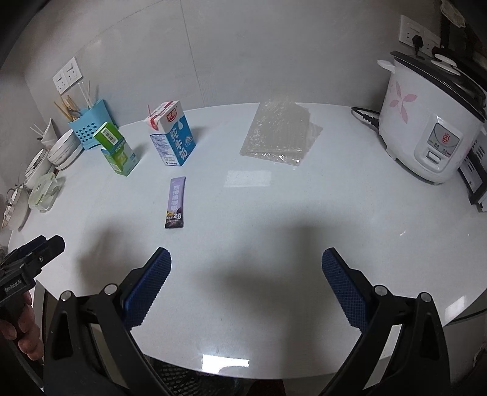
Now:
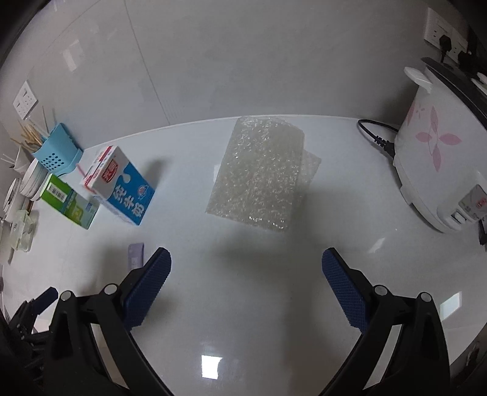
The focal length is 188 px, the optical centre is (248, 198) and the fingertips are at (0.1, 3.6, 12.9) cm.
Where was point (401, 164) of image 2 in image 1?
[383, 129]
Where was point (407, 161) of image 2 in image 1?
[386, 125]
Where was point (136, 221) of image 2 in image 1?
[180, 162]
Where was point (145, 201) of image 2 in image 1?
[189, 149]
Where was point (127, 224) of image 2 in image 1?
[170, 166]
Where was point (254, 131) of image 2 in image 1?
[272, 109]
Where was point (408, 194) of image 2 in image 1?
[392, 150]
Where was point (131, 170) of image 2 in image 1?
[184, 121]
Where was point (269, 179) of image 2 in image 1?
[285, 136]
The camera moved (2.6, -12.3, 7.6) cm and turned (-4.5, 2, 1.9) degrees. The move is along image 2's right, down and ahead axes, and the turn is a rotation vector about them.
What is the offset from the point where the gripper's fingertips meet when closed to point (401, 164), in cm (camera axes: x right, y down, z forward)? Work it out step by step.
Match in image 1: (383, 129)
Lens distortion: too large to triangulate
Estimated depth ≈ 21.6 cm
Right of the camera ≈ 23.9 cm
Down from the camera ≈ -5.3 cm
From the fingertips = (right, down, depth) - fingertips = (23.9, -5.3, 21.6) - (0.1, 3.6, 12.9) = (23.8, -8.9, 8.7) cm
Between the fingers? no
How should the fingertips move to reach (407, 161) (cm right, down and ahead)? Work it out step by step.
Match in image 1: (386, 125)
Lens distortion: too large to triangulate
Estimated depth ≈ 20.1 cm
Right of the camera ≈ 23.7 cm
Down from the camera ≈ -5.5 cm
From the fingertips = (right, down, depth) - fingertips = (23.7, -5.5, 20.1) - (0.1, 3.6, 12.9) = (23.6, -9.1, 7.2) cm
Between the fingers? no
